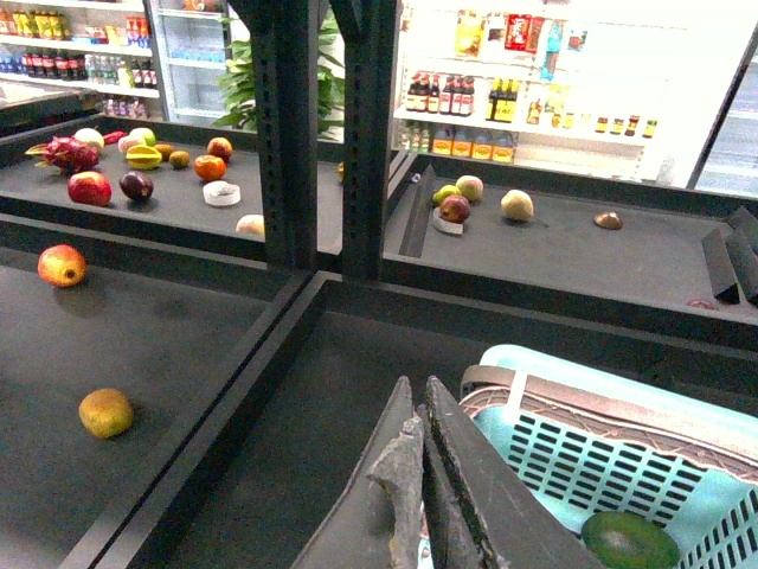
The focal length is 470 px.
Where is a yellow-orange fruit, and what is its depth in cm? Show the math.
Pixel: (104, 413)
Edge pixels: (95, 390), (117, 435)
Size in the image = sqrt((117 - 95)^2 + (435 - 390)^2) = 50 px
Physical size: about 6.9 cm
Distance = focal length * physical size / size in the image = 470 * 6.9 / 50 = 64.9 cm
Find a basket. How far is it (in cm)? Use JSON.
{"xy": [616, 475], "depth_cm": 50.5}
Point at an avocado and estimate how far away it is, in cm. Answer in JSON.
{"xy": [628, 539], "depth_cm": 48.4}
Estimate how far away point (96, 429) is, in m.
0.603
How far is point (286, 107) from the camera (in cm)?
75.4
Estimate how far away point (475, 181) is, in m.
1.419
